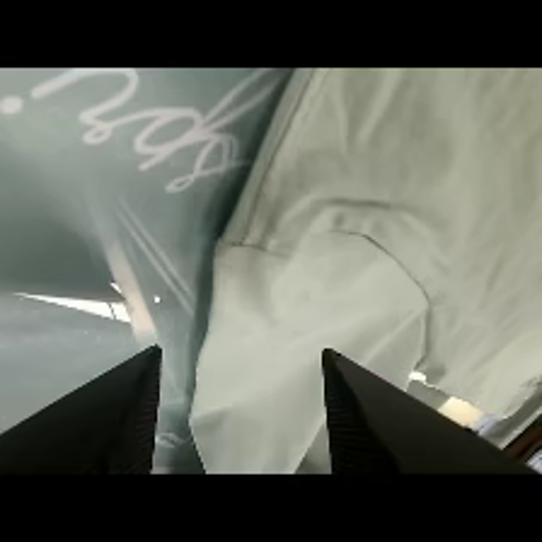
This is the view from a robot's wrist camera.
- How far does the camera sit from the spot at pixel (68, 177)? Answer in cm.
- about 13.4 cm
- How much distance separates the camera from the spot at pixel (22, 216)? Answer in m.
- about 0.134 m
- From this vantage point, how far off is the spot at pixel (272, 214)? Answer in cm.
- about 18.7 cm
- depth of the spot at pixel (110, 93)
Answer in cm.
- about 12.6 cm
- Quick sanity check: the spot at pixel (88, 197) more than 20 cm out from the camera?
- no
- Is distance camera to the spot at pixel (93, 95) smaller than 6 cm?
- no
